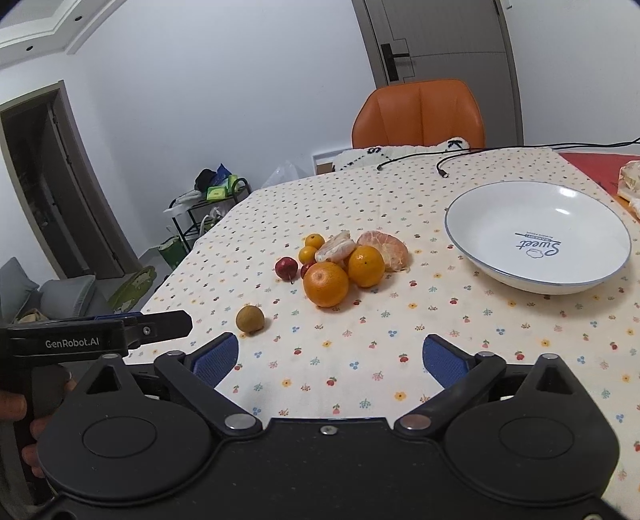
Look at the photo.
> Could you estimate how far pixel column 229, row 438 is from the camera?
~0.05 metres
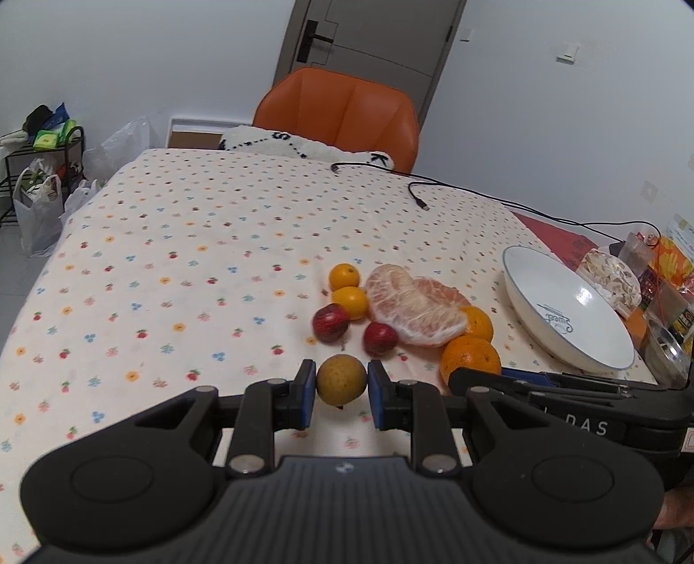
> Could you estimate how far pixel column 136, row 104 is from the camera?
~1.23 metres
